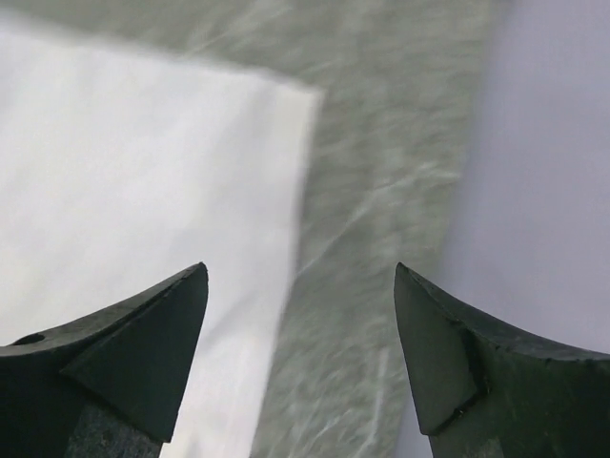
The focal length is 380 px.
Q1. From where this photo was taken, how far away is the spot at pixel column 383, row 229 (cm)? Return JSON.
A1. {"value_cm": 32.6}

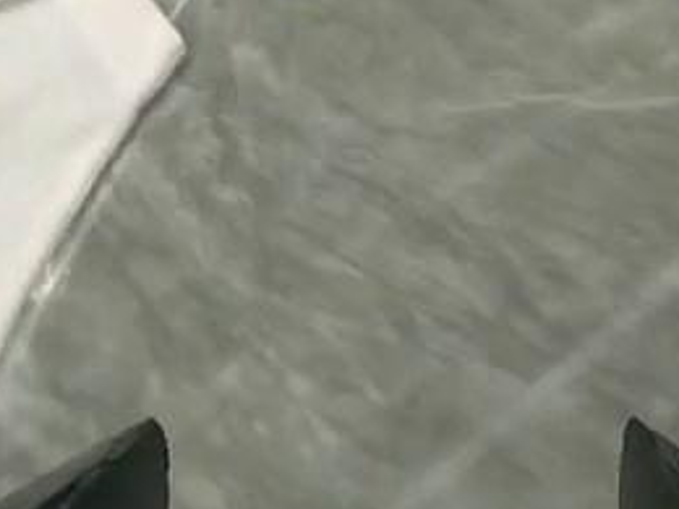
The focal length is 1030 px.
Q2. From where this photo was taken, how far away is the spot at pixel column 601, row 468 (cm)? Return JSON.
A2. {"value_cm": 36.5}

